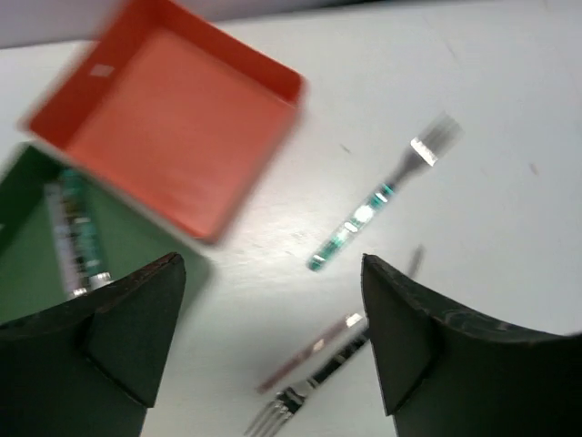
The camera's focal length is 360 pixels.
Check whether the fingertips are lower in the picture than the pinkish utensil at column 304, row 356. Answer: no
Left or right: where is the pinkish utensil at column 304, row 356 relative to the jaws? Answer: right
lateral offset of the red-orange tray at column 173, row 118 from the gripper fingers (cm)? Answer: left 11.8 cm
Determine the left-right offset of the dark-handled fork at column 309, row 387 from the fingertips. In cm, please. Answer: right 3.0 cm
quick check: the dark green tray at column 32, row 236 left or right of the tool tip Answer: left
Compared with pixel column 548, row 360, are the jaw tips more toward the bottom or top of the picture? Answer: top
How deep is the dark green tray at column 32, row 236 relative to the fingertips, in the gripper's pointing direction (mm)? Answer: 137 mm
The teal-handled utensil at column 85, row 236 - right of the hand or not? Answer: no
